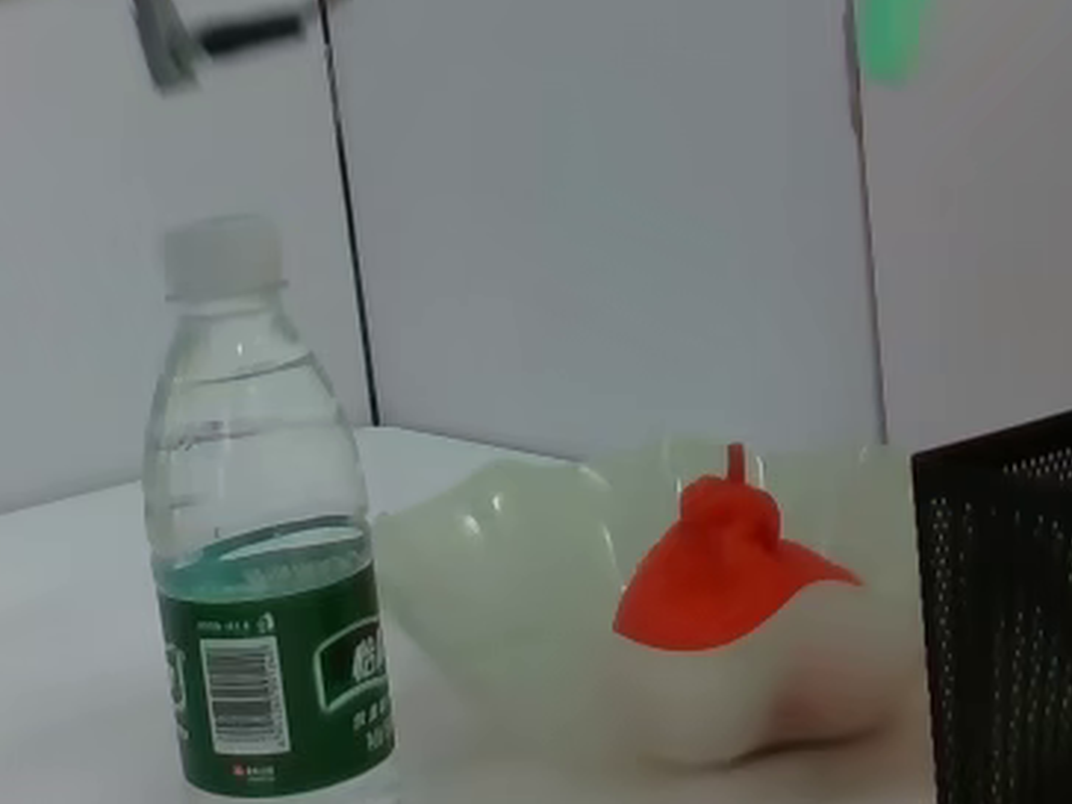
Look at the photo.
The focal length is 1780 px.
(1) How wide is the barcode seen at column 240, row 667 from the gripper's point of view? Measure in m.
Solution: 0.020 m.
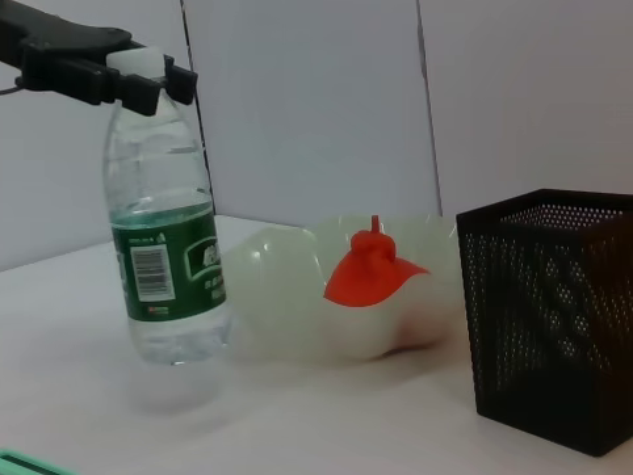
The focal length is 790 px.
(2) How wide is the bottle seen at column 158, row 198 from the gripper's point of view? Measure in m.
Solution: 0.056 m.
